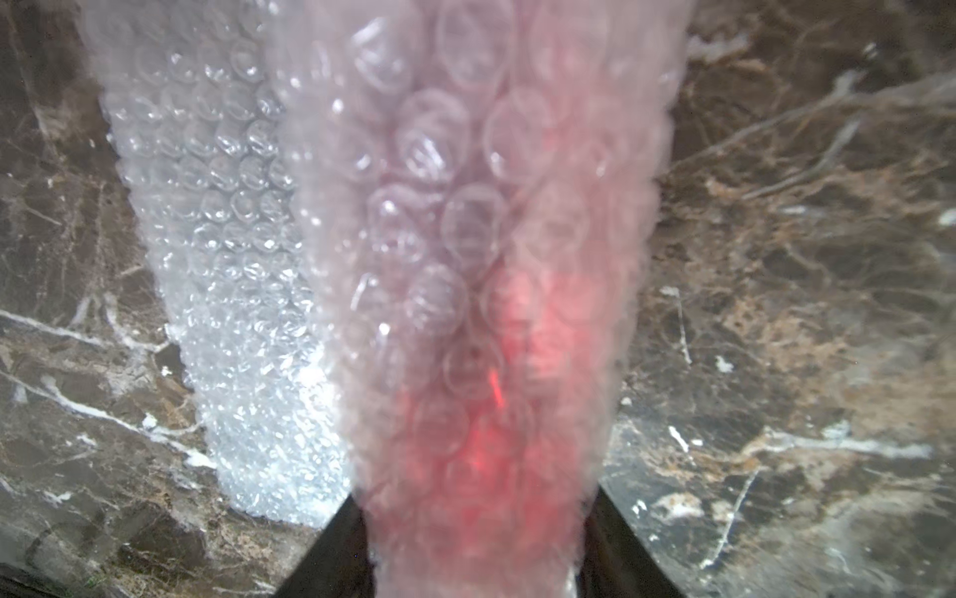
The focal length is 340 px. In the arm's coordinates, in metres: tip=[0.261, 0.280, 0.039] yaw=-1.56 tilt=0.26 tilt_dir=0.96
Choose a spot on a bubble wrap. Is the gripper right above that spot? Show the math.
Bubble wrap: pixel (194, 110)
Going straight down, the gripper lands at: (495, 419)
Gap right in the picture: about -0.102 m
Gap up in the picture: about 0.097 m
Picture right, in the arm's axes = (cos(yaw), sin(yaw)) = (cos(-1.56), sin(-1.56)) = (0.011, -1.000)
Picture up, in the arm's axes = (-sin(yaw), cos(yaw)) = (1.000, 0.011)
Move = gap right * picture right + gap up * picture up = -0.102 * (0.011, -1.000) + 0.097 * (1.000, 0.011) = (0.096, 0.103) m
Target = tip + move = (0.261, 0.280) + (0.096, 0.103) = (0.357, 0.383) m
Distance to move = sqrt(0.096^2 + 0.103^2) = 0.141 m
Lined up (within 0.02 m)? 0.141 >= 0.02, so no
